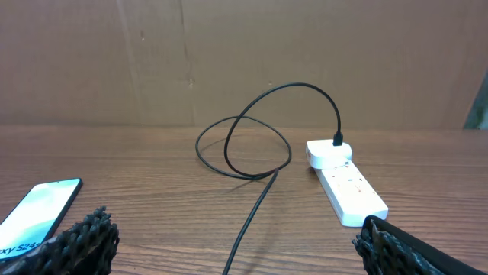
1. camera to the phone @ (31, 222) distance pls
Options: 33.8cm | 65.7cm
33.8cm
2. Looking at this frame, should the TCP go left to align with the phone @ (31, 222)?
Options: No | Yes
Yes
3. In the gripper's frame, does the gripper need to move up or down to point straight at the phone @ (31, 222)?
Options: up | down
down
